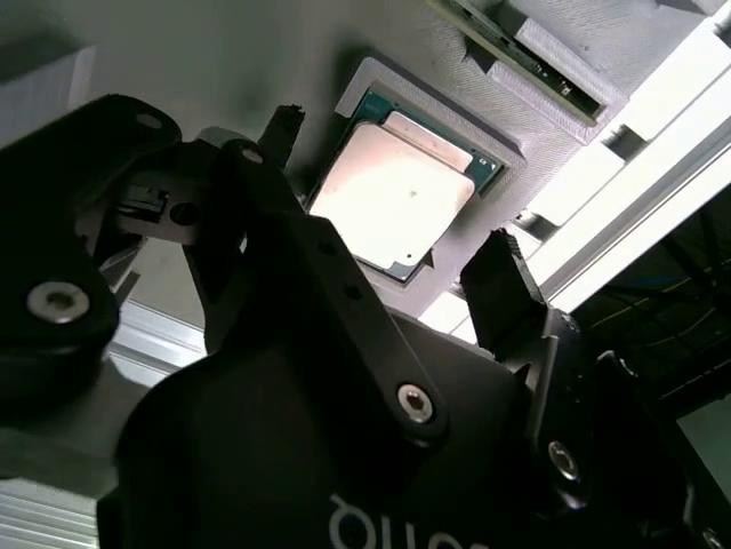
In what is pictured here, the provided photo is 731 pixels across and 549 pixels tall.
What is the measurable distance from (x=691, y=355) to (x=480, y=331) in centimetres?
161.1

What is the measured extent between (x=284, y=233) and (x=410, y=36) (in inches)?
2.92

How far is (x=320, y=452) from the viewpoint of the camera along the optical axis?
0.209ft

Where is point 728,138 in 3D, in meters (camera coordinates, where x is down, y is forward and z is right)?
(-0.045, 0.150, 0.122)

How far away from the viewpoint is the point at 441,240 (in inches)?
6.62

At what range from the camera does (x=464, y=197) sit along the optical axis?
0.14 meters

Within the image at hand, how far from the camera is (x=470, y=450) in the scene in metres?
0.07

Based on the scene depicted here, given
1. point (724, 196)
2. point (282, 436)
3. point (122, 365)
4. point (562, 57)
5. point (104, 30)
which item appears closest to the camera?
point (282, 436)

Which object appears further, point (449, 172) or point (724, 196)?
point (724, 196)

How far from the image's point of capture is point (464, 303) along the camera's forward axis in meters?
0.20

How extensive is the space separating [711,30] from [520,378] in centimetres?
11.9

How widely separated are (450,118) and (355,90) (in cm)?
2.8

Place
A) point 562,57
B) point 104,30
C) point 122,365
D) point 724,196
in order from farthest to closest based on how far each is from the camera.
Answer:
point 724,196
point 122,365
point 104,30
point 562,57

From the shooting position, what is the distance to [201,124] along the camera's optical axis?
143mm

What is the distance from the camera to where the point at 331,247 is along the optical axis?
0.301ft

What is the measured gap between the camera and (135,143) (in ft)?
0.29

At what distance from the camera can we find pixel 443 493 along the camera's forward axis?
2.64 inches

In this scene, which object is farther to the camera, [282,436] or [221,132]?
[221,132]

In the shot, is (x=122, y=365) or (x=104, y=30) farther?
(x=122, y=365)

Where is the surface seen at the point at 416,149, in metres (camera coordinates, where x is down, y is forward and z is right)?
(-0.036, 0.132, 0.016)

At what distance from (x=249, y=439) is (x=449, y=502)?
0.03 m

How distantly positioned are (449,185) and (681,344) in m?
1.57

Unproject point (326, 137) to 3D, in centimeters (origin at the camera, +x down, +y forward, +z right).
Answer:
(-4.3, 14.5, -1.2)
